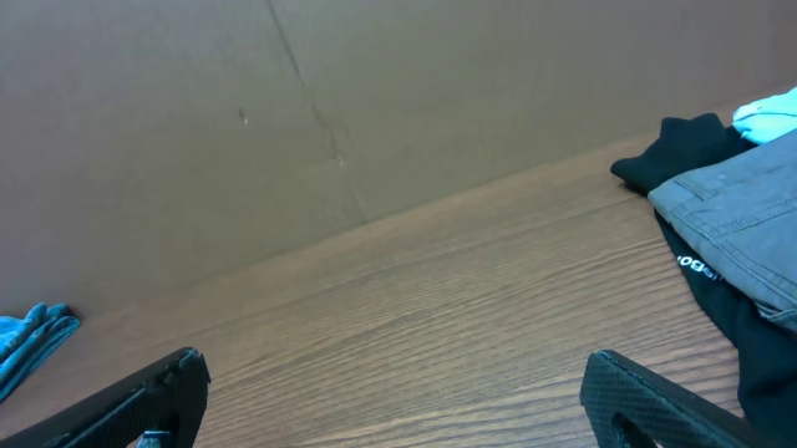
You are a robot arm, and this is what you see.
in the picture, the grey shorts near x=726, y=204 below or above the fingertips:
above
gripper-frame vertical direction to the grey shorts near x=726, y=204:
down
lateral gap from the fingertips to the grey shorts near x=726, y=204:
right by 10.9 inches
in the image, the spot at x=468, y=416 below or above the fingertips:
below
